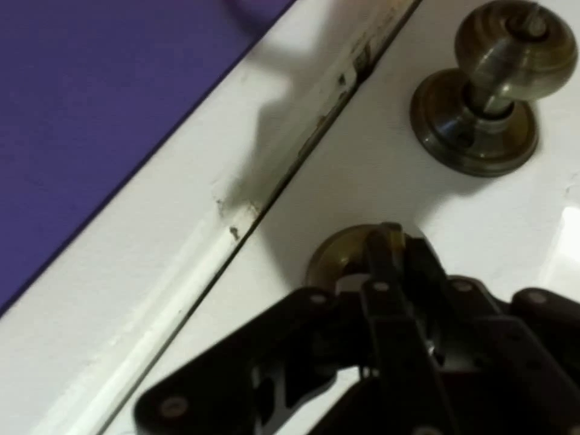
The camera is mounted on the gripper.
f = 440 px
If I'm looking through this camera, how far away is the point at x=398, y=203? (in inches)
Approximately 8.4 in.
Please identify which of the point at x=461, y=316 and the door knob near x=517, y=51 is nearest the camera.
The point at x=461, y=316 is the nearer one.
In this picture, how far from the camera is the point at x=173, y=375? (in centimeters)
About 9.3 cm from the camera.
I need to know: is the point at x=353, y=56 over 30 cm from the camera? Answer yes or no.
No
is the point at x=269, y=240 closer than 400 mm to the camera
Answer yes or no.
Yes
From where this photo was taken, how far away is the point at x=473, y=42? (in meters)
The depth is 0.188 m.
